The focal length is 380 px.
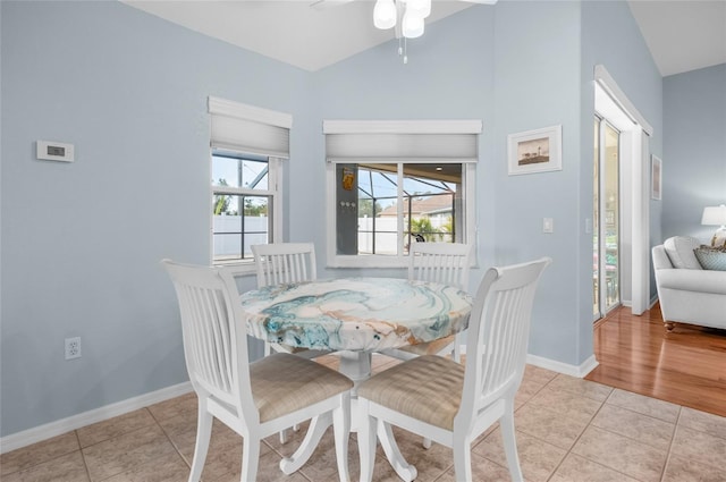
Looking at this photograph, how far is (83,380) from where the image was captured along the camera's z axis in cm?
207

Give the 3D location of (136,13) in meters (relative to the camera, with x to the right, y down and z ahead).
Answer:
(-1.35, -1.36, 2.24)

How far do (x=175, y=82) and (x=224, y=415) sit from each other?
210cm

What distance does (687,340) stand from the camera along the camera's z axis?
134 inches

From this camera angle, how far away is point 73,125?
6.65 feet

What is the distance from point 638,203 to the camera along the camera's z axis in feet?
13.9

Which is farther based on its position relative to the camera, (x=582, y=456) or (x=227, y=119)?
(x=227, y=119)

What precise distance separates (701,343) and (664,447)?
220 centimetres

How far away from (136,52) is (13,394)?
197cm

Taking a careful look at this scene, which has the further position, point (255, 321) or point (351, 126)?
point (351, 126)

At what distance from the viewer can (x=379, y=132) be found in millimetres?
3156

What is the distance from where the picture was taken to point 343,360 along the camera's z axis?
5.94 ft

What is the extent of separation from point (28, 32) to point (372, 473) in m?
2.65

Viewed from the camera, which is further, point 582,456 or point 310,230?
point 310,230

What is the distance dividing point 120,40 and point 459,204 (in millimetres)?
2647

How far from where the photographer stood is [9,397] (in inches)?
73.1

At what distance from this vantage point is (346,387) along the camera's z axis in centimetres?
147

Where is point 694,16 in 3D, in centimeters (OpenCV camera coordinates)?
(331, -224, 375)

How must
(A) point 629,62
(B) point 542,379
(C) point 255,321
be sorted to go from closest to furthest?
(C) point 255,321 < (B) point 542,379 < (A) point 629,62

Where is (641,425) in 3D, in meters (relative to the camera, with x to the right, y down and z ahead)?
(1.46, 0.97, 1.97)

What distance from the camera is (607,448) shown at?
178 centimetres

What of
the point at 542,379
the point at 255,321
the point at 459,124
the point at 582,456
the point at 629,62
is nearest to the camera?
the point at 255,321

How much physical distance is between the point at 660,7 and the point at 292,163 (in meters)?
3.81
